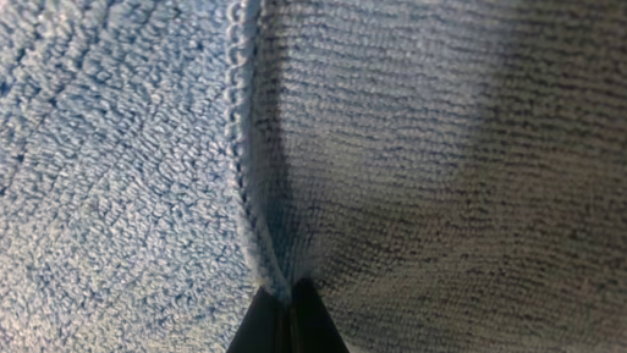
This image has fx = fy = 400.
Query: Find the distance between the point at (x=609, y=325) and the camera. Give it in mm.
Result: 102 mm
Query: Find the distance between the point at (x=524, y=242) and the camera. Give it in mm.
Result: 89 mm
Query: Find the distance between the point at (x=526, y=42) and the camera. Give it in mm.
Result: 69 mm
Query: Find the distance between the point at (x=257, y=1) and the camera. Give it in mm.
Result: 63 mm
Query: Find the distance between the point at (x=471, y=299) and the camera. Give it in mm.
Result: 96 mm
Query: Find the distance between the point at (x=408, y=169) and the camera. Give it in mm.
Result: 79 mm
